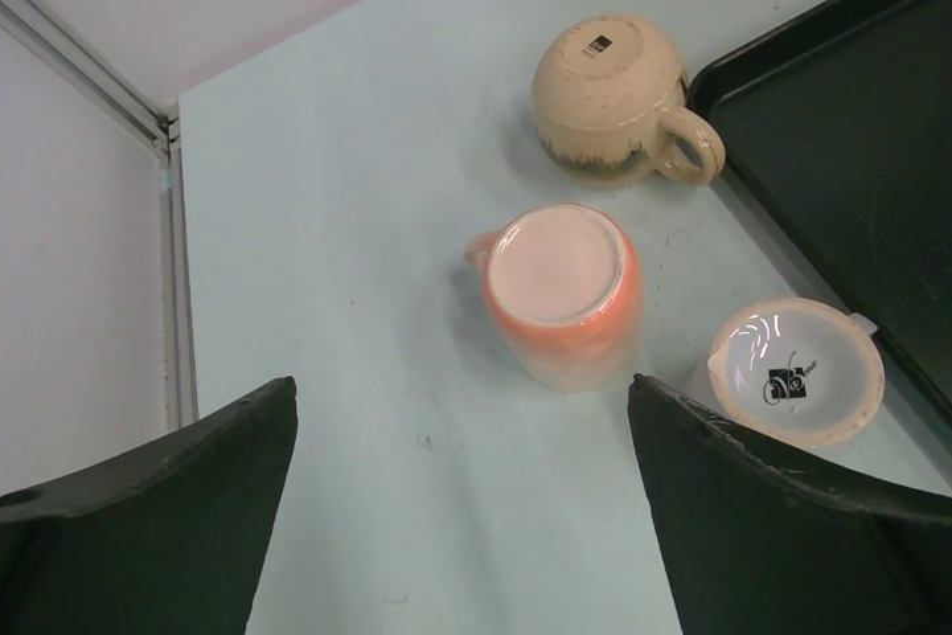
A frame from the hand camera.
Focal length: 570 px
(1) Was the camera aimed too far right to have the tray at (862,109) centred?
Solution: no
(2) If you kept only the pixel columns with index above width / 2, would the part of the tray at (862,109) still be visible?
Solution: yes
